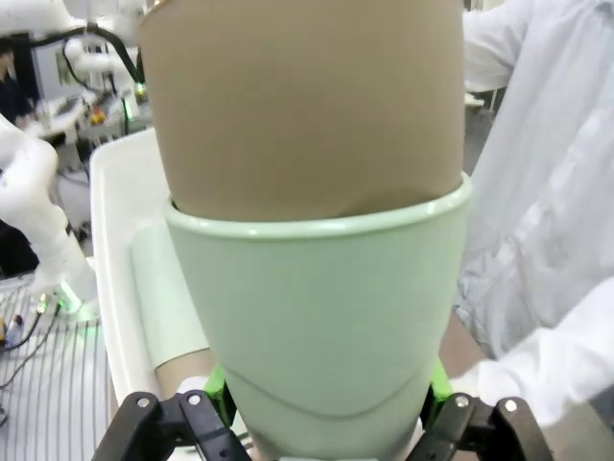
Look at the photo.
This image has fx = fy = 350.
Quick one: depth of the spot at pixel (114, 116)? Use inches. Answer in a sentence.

The estimated depth of the spot at pixel (114, 116) from the camera is 72.3 inches.

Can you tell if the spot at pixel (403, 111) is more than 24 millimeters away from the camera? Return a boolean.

true

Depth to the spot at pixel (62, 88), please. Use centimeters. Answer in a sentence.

The distance from the camera to the spot at pixel (62, 88) is 254.8 centimeters.

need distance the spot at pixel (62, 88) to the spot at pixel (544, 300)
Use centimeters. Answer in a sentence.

The 3D distance between the spot at pixel (62, 88) and the spot at pixel (544, 300) comes to 385.5 centimeters.

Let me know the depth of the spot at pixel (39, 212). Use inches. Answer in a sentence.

The z-distance from the camera to the spot at pixel (39, 212) is 22.3 inches.

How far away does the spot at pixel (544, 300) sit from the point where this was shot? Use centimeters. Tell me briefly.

The spot at pixel (544, 300) sits 53.6 centimeters from the camera.

